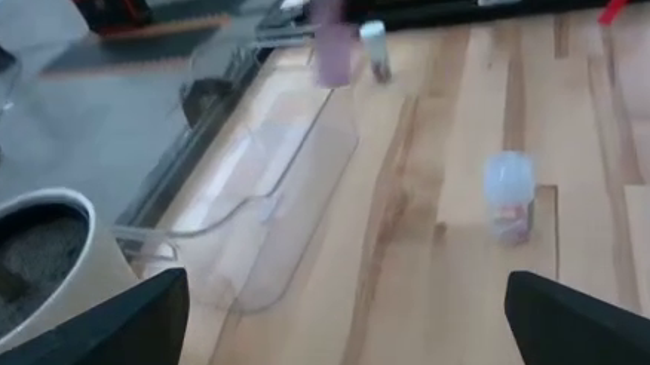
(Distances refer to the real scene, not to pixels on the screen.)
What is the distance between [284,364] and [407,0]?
51.3 cm

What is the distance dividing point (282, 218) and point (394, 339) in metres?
0.158

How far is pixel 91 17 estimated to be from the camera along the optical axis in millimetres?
3608

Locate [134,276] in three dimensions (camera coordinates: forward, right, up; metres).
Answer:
(0.310, -0.126, -0.063)

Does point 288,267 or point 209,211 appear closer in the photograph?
point 288,267

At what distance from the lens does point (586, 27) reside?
521 millimetres

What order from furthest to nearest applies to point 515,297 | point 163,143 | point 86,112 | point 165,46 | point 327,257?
1. point 165,46
2. point 86,112
3. point 163,143
4. point 327,257
5. point 515,297

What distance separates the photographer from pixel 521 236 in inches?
13.76

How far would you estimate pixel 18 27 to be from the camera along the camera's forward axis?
447.3 centimetres

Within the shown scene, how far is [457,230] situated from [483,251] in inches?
1.07

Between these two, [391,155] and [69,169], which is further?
[69,169]

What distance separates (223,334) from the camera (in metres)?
0.356

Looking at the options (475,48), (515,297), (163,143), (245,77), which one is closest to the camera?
(515,297)

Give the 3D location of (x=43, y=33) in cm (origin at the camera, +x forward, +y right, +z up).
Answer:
(415.9, -247.0, 130.8)

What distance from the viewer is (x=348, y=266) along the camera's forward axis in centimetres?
37.4

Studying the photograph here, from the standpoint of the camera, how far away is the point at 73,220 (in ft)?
0.996

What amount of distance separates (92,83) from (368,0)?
325.5 centimetres

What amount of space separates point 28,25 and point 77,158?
2.820m

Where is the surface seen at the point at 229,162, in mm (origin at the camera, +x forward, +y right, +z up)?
(518, -104, 21)

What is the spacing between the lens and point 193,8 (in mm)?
3559

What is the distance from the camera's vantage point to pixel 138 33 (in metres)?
3.500

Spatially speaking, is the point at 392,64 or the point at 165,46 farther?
the point at 165,46

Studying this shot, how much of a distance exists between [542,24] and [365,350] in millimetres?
428
